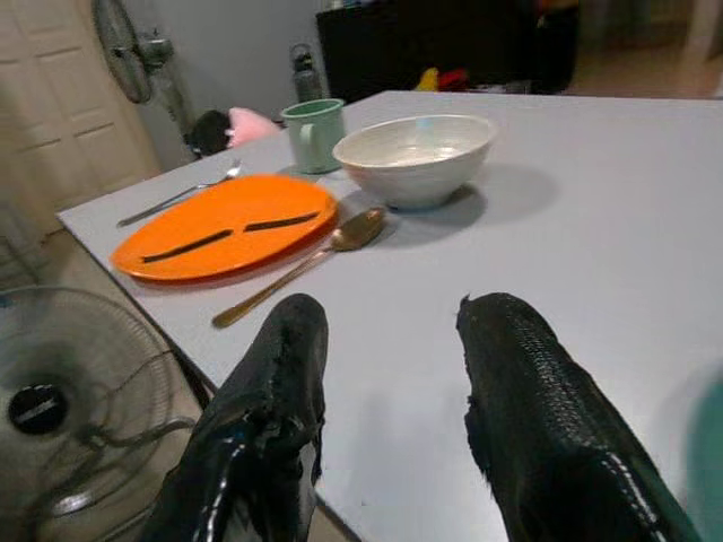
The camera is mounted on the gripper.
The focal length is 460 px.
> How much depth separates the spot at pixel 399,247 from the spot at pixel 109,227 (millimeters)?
It's 185 mm farther away.
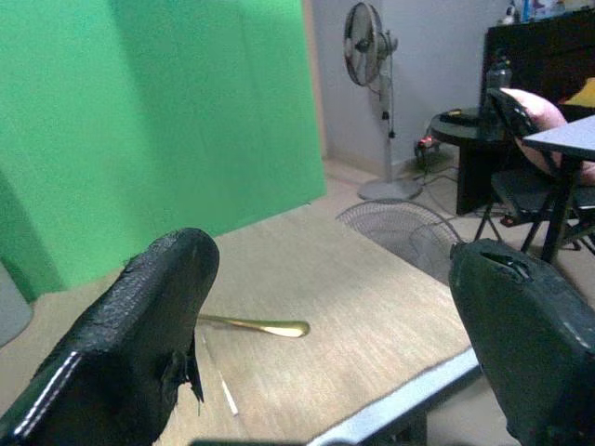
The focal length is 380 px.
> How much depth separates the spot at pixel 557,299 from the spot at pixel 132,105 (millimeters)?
It's 389 mm farther away.
